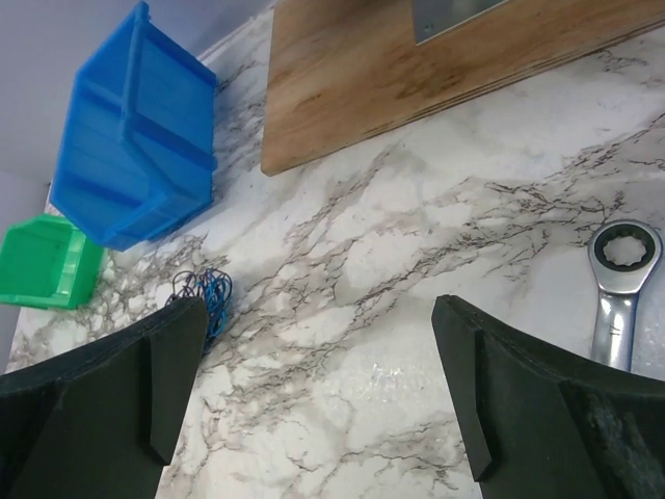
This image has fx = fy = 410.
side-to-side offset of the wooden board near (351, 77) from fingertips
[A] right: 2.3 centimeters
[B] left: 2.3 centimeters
A
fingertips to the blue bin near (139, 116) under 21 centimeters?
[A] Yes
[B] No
B
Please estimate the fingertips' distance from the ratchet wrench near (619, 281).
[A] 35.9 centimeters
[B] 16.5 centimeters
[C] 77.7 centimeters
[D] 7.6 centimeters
B
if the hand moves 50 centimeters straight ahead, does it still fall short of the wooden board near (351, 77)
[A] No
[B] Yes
A
